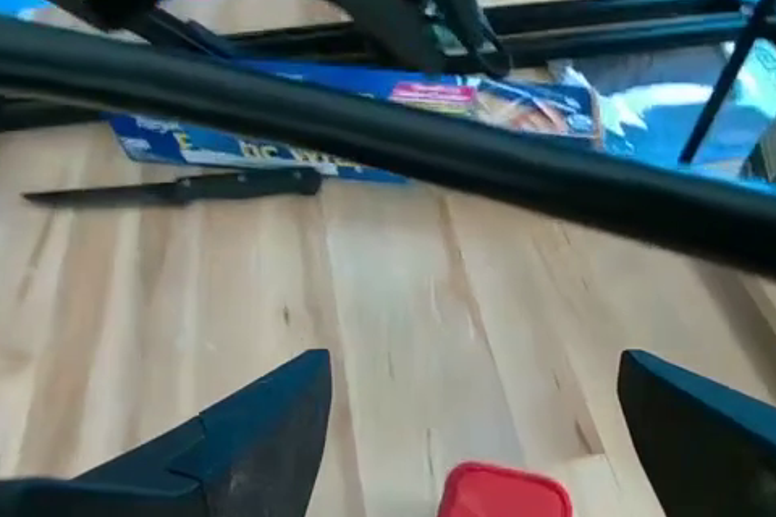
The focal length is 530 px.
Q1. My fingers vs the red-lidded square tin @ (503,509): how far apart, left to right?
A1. 1.7cm right

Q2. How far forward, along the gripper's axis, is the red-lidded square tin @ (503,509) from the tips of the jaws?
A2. around 5.2cm

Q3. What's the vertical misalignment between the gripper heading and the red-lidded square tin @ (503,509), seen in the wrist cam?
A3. 8.7cm down

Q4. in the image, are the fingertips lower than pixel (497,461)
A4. no

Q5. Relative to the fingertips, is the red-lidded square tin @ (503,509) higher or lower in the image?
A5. lower

